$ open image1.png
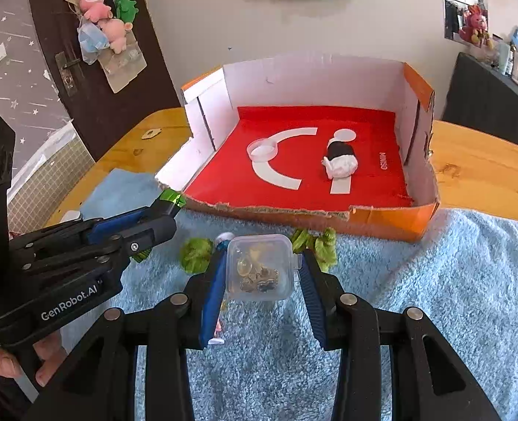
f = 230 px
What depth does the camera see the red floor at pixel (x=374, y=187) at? Somewhere near 20.4 cm.
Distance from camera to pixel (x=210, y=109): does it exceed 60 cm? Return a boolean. False
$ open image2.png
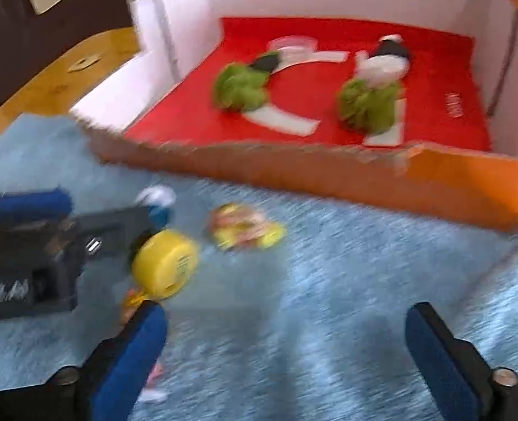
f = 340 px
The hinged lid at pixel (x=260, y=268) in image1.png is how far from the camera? 11.0 cm, roughly.
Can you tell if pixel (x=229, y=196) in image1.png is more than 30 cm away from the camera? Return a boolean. False
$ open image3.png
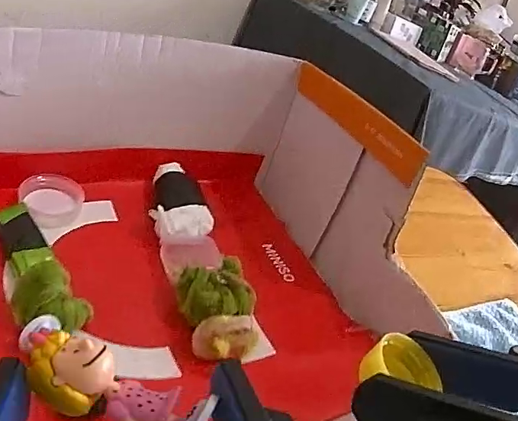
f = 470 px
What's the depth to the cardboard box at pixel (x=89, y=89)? About 25.5 cm.
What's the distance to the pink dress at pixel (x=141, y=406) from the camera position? The camera is 11.5 cm from the pink dress at pixel (x=141, y=406).
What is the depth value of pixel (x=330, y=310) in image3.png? Depth: 27.2 cm.
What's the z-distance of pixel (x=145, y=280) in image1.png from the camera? Roughly 18.6 cm from the viewpoint.
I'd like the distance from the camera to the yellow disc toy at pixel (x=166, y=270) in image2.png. 12.6 cm from the camera.
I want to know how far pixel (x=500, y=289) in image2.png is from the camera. Depth: 10.7 cm.
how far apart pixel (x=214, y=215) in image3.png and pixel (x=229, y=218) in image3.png Somewhere around 1.1 cm.
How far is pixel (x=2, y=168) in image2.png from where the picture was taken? Around 23.7 cm.
